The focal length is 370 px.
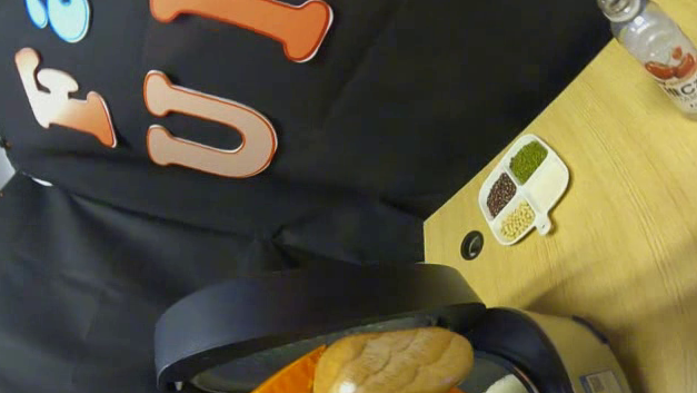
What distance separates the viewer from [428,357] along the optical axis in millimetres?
85

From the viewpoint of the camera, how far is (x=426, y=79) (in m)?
0.527

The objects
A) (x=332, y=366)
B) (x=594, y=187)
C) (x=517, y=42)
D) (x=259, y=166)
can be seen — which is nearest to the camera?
(x=332, y=366)

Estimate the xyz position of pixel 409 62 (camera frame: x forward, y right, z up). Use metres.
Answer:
(0.505, 0.094, 0.231)

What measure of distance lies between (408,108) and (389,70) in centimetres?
8.7

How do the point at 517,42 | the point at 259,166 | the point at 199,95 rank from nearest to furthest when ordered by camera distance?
the point at 517,42
the point at 199,95
the point at 259,166

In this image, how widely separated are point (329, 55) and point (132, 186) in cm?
60.7

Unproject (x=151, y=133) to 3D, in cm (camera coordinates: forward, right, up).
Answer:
(63.5, -39.9, 14.3)

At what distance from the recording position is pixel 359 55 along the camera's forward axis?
500mm

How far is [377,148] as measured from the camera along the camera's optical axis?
649 mm

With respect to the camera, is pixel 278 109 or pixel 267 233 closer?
pixel 278 109

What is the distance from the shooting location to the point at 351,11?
443 millimetres

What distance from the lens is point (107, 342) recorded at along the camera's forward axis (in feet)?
2.268

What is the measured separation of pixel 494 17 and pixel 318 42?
0.873 feet

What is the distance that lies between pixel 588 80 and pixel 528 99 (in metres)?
0.121

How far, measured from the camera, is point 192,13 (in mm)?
441

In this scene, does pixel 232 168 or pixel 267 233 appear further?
pixel 267 233

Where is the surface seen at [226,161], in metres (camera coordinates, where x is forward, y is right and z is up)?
(0.695, -0.249, 0.079)

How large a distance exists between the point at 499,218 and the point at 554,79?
28.5cm

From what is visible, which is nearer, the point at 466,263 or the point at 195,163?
the point at 466,263

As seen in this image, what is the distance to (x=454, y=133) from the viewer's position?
0.610 metres

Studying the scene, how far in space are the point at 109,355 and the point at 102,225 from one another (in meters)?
0.412

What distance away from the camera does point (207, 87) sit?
1.807 feet
